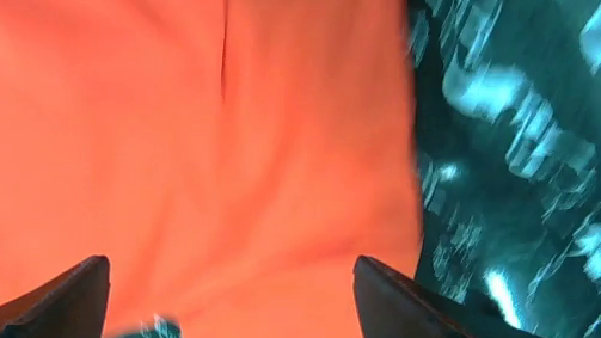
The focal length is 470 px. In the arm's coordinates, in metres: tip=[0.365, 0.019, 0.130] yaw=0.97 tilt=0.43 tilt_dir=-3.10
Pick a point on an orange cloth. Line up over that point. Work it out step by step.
Orange cloth: at (167, 93)
Spot straight below the gripper: (291, 133)
Error right in the picture ~ -0.067 m
Error up in the picture ~ 0.017 m
Picture right, in the arm's axes = (cos(yaw), sin(yaw)) = (cos(0.97), sin(0.97)) = (0.565, 0.825)
Picture up, in the arm's axes = (-sin(yaw), cos(yaw)) = (-0.825, 0.565)
Move = error right * picture right + error up * picture up = -0.067 * (0.565, 0.825) + 0.017 * (-0.825, 0.565) = (-0.052, -0.046) m
Goal = tip + move = (0.365, 0.019) + (-0.052, -0.046) = (0.313, -0.027) m
Distance to move = sqrt((-0.052)**2 + (-0.046)**2) = 0.069 m
Already lined up (within 0.02 m)? 0.069 >= 0.02, so no
